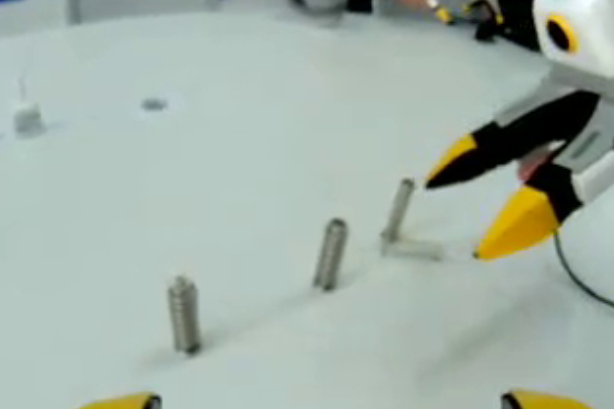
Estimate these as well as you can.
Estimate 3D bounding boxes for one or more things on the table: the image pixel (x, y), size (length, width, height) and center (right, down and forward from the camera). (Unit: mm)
1. metal spring: [182, 294]; [15, 9, 57]; [-68, 65, 218] mm
2. metal spring: [335, 237]; [16, 10, 52]; [15, 38, 280] mm

